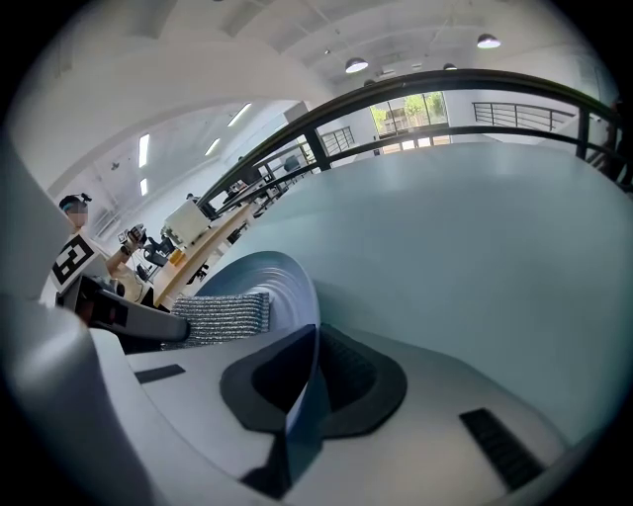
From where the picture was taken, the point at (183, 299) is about 146 mm away.
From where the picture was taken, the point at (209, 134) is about 3667 mm away.
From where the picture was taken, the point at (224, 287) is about 209 mm away.
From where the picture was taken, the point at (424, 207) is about 189 mm away.
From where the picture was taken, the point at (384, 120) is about 4283 mm away.
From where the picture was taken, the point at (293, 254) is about 237 mm away.
